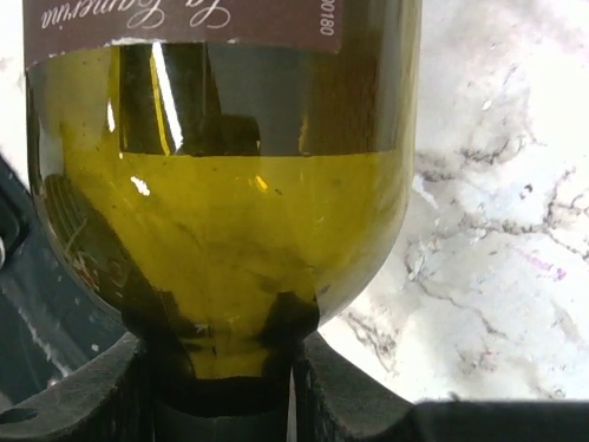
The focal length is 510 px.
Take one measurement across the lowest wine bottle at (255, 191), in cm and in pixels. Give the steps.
Actual size ≈ 7.4 cm
Endpoints: (33, 191), (407, 191)
Size in pixels = 407 - 33 = 374 px
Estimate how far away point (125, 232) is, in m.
0.088
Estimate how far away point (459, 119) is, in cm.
22.3
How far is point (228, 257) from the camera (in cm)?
8.8
